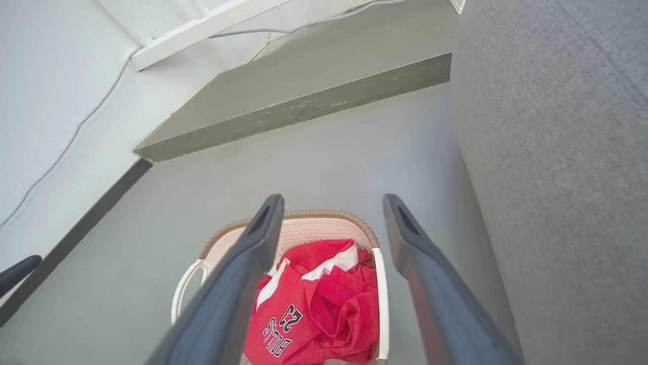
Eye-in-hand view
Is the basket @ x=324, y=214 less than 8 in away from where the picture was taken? No
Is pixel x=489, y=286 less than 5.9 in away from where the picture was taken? No
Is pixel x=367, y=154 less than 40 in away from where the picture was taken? Yes
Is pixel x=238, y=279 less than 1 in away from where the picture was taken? No
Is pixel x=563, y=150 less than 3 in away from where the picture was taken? No
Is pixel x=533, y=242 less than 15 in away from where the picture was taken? Yes
